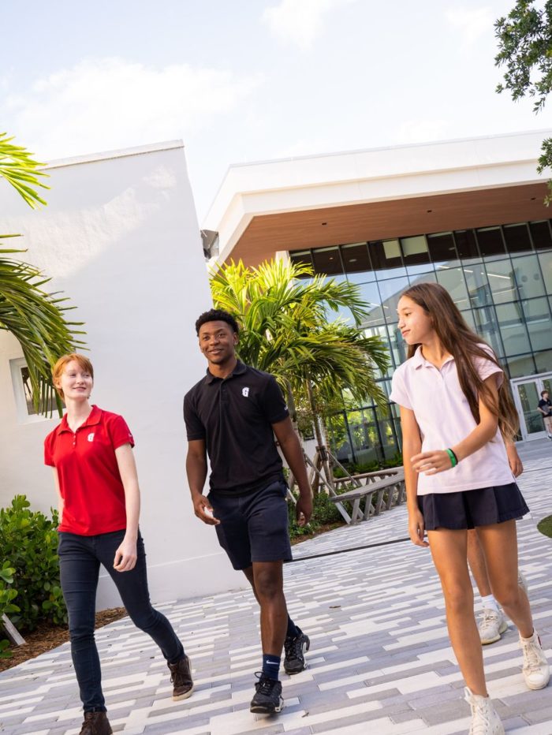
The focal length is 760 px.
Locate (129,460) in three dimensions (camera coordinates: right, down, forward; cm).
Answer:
(-69, 44, 355)

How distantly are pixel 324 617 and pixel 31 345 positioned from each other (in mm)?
3506

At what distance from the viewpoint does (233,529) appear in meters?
3.74

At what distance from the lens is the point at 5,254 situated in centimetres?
807

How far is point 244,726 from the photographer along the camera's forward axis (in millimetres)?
3287

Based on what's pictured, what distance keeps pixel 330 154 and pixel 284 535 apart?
2107 cm

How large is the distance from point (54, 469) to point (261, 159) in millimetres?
20346

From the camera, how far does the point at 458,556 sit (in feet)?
8.77

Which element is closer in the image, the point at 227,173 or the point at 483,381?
the point at 483,381

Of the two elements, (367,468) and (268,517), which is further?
(367,468)

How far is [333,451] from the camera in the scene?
88.2 feet

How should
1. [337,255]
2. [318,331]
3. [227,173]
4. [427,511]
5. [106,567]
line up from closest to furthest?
[427,511], [106,567], [318,331], [227,173], [337,255]

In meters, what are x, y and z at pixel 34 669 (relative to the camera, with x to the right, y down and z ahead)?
(-1.77, 2.21, 5.54)

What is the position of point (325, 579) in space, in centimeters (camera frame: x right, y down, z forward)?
(49, 210, 750)

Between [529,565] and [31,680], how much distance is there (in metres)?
3.77

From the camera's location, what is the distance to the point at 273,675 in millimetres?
3379

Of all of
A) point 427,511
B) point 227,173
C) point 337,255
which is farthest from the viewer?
point 337,255

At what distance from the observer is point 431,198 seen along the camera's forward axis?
2488 cm

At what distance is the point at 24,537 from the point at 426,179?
20.0 metres

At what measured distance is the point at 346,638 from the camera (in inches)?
183

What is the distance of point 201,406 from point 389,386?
80.2ft

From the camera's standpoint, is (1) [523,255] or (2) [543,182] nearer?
(2) [543,182]

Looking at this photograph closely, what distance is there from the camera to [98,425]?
11.8 feet
